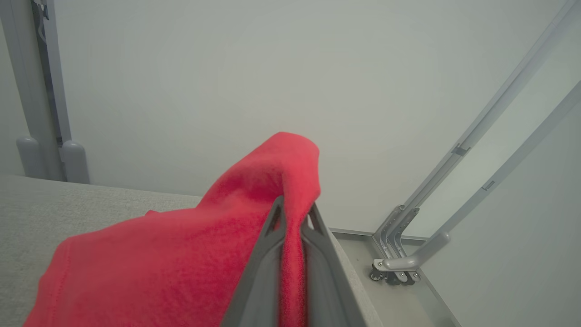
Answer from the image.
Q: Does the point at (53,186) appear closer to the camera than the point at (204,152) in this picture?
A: yes
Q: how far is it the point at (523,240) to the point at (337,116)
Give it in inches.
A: 20.6
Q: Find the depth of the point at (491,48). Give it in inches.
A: 19.6
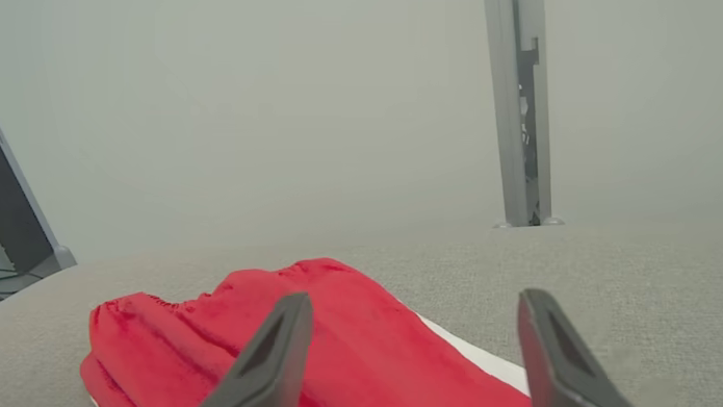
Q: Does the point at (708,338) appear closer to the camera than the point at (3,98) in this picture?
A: yes
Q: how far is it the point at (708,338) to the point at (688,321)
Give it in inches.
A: 0.8
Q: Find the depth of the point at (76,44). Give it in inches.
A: 36.2
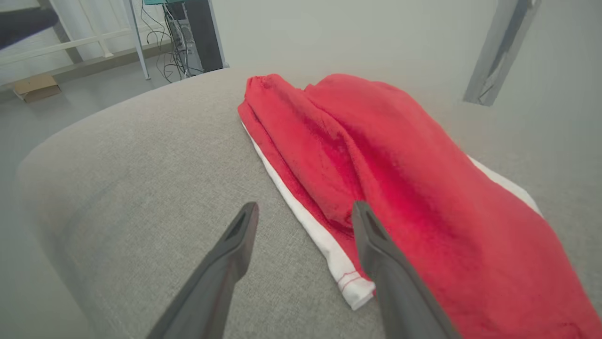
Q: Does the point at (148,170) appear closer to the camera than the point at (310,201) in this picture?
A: no
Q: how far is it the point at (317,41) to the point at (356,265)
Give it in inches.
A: 30.8
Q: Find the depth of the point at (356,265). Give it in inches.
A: 5.4
